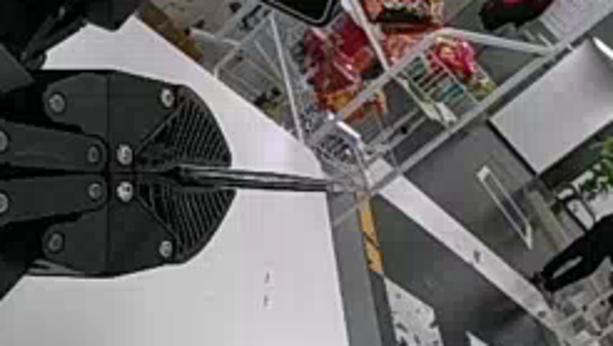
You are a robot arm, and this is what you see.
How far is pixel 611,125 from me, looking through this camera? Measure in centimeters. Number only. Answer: 658.2
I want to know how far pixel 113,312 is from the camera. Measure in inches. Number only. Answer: 19.7
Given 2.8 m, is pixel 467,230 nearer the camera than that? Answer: Nope
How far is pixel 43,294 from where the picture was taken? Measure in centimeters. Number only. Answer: 46.7
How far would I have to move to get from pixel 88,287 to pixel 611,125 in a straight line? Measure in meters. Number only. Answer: 7.431
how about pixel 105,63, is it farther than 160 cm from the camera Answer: Nope
